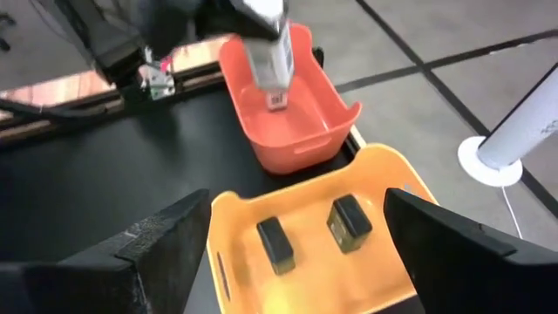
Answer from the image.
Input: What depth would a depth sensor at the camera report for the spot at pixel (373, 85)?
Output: Approx. 1.81 m
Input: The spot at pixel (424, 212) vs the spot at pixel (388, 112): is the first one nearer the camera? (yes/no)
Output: Yes
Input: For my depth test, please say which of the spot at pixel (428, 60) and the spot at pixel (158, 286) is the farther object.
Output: The spot at pixel (428, 60)
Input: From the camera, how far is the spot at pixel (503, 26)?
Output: Approx. 2.11 m
